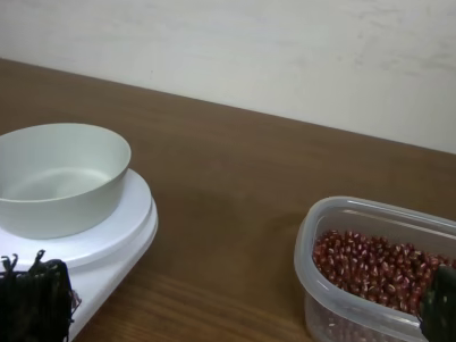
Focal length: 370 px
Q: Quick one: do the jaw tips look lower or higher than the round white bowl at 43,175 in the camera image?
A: lower
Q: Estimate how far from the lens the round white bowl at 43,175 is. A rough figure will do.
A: 34 cm
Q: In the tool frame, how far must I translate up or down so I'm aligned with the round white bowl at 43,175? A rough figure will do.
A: down 9 cm
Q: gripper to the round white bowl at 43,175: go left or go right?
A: left
